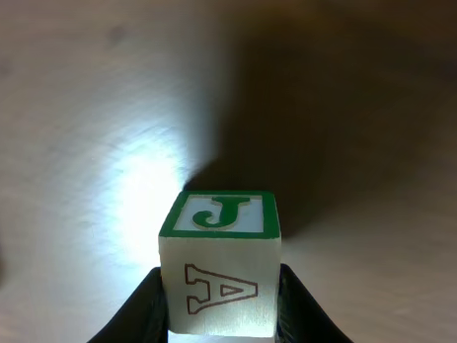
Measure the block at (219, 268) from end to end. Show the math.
Actual size ≈ 4.0 cm
Opposite edges: (218, 334), (221, 191)
Size in the image = sqrt((221 - 218)^2 + (334 - 191)^2) = 143 px
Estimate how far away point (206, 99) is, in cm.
9.3
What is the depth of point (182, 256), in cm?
7.7
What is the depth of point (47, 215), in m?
0.11
